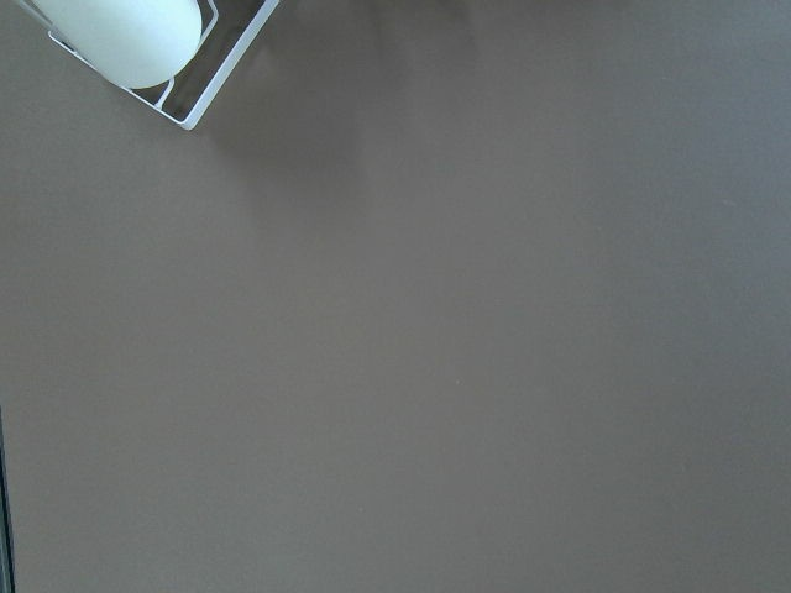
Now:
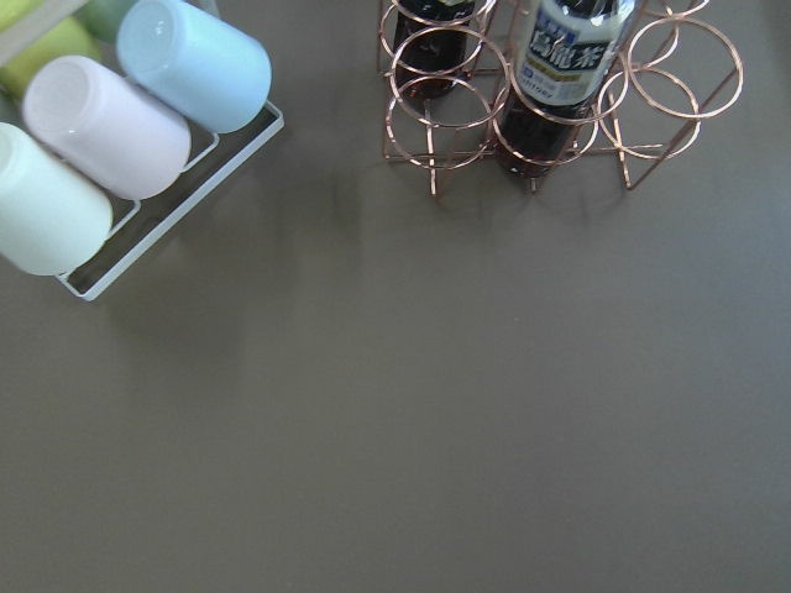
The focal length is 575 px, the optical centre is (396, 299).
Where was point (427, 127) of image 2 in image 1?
out of view
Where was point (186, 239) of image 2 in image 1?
[275, 46]
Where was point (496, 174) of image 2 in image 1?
out of view
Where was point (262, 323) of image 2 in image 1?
[374, 126]
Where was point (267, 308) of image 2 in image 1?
[377, 110]
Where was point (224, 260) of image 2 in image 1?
[321, 63]
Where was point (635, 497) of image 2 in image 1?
out of view
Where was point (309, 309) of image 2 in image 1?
[423, 104]
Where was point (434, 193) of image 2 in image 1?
out of view
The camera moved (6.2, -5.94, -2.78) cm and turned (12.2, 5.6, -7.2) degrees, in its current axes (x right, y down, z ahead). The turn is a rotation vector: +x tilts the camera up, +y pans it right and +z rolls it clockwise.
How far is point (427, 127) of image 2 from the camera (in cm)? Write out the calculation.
In image 1: out of view, so can't triangulate
Depth by eye ≈ 52.9 cm
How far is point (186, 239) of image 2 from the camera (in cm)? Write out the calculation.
In image 1: (275, 46)
Lens distortion: small
Corrected for the turn = (275, 46) rotated by (-12.2, -5.6, 7.2) degrees = (250, 162)
Disparity in y = 162 - 239 = -77 px
Pixels from centre = 162 - 299 = -137 px
Depth = (focal length * move down - pixels from centre * move ahead) / disparity = (575 * (-5.94) - (-137) * (-2.78)) / (-77) = (-3415.5 - 380.86) / (-77) = -3796.36 / (-77) = 49.3 cm
